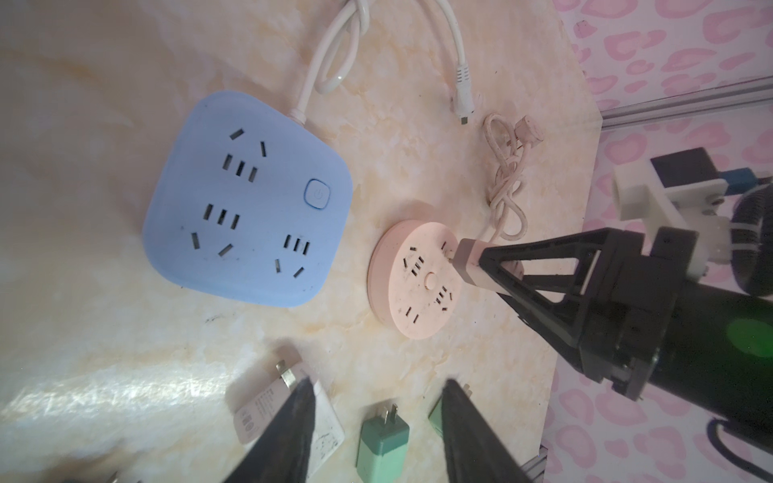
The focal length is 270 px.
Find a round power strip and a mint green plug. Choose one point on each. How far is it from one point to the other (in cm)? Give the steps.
Round power strip: pixel (414, 280), depth ≈ 23.1 cm
Mint green plug: pixel (382, 450), depth ≈ 23.0 cm
Offset in the image plane ≈ 13.8 cm
Depth offset = 23.1 − 23.0 = 0.1 cm
Straight-line distance = √(offset in the image plane² + depth offset²) = √(13.8² + 0.1²) = 13.8 cm
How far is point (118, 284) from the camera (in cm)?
13.6
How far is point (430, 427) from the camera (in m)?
0.32
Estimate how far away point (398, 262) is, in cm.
21.7
